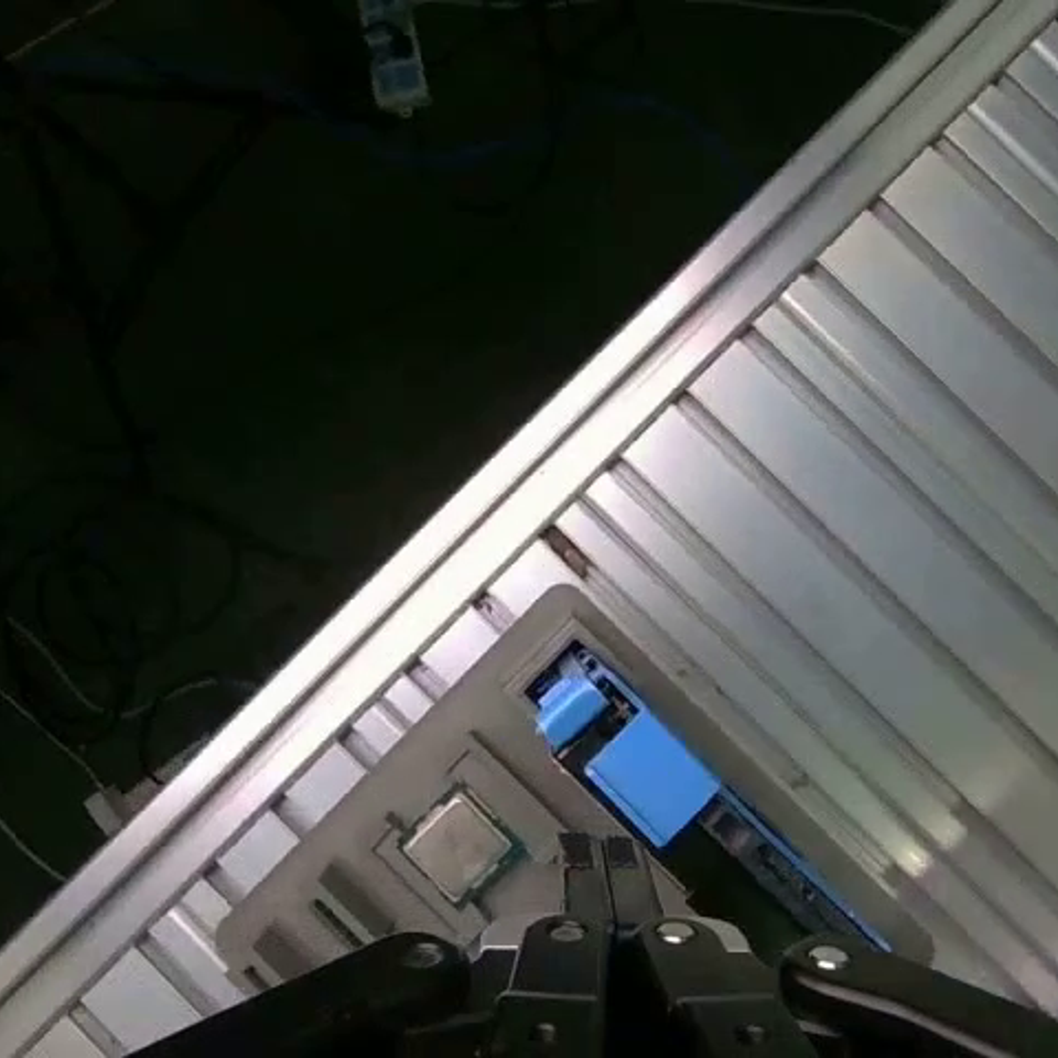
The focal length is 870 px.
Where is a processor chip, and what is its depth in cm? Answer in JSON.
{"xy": [452, 847], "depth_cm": 33.9}
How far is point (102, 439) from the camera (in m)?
1.198
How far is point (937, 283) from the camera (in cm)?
37.0
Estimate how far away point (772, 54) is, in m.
1.220
